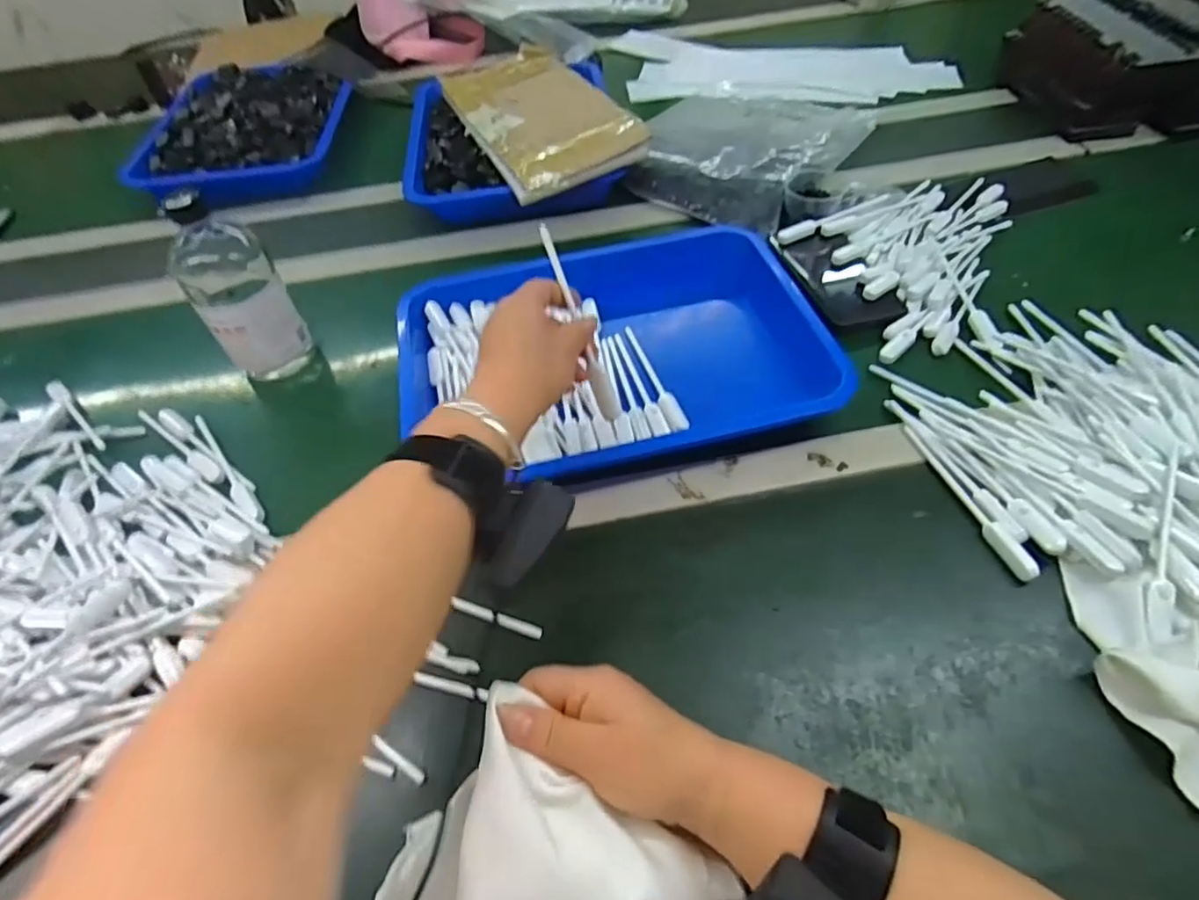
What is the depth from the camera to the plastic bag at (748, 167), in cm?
79.3
